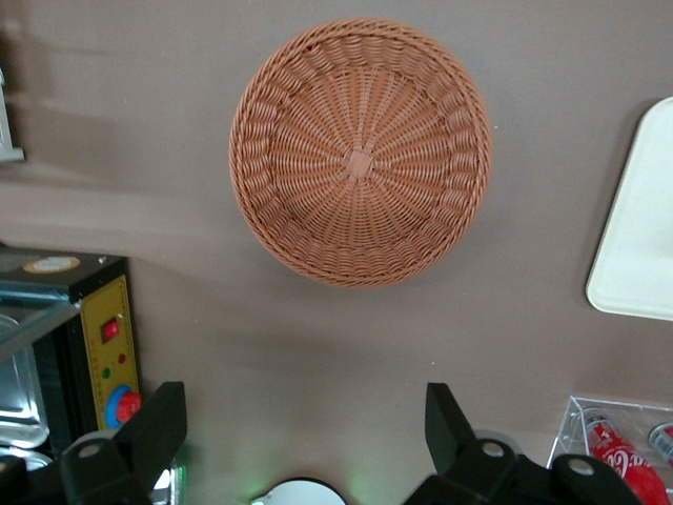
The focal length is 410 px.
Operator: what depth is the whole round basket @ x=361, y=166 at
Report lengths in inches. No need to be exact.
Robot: Approx. 20 in
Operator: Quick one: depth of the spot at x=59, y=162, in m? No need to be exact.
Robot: Approx. 0.54 m
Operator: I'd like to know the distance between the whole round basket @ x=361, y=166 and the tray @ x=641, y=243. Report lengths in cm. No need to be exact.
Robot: Approx. 36 cm
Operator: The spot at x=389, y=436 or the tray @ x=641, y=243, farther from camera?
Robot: The spot at x=389, y=436
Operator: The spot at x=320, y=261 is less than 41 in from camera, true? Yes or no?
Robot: Yes
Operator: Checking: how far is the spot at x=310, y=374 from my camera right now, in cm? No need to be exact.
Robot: Approx. 61 cm
